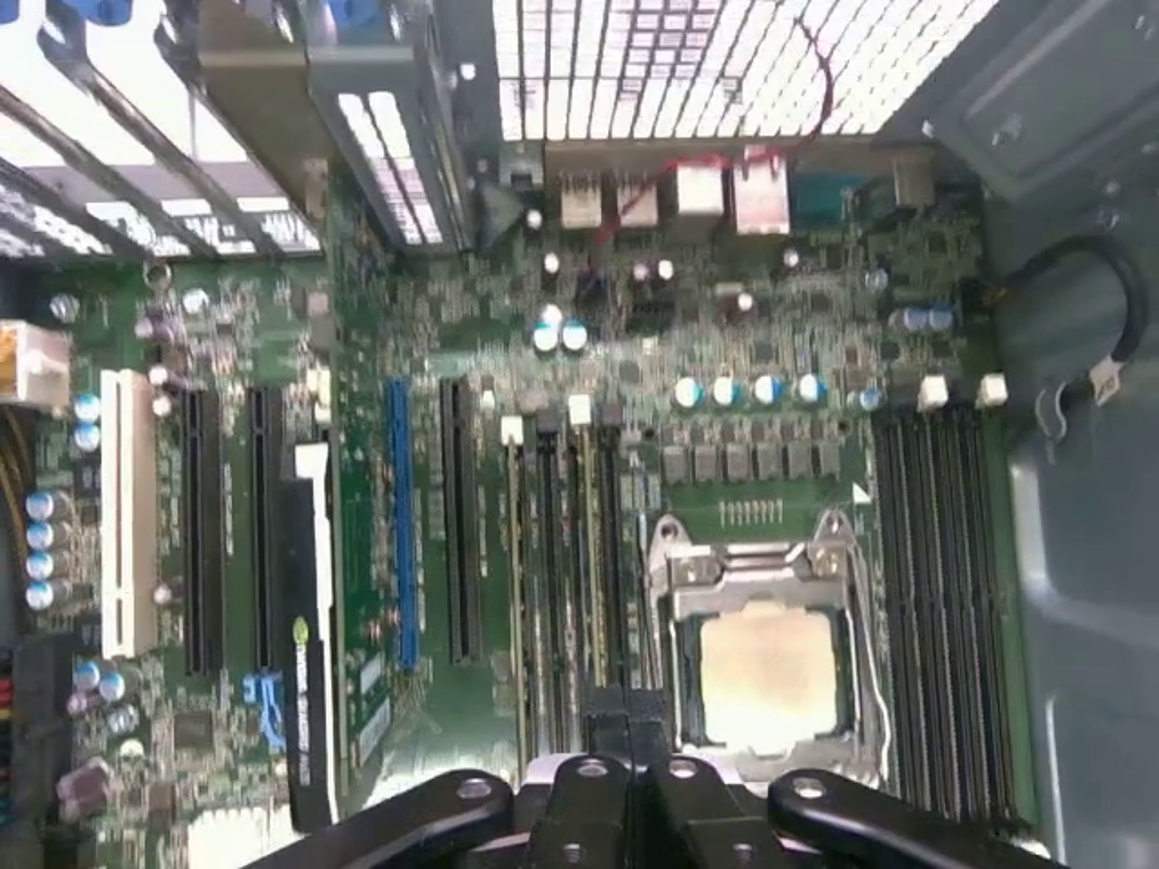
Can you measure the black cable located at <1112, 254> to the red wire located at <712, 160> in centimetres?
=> About 11.4 cm
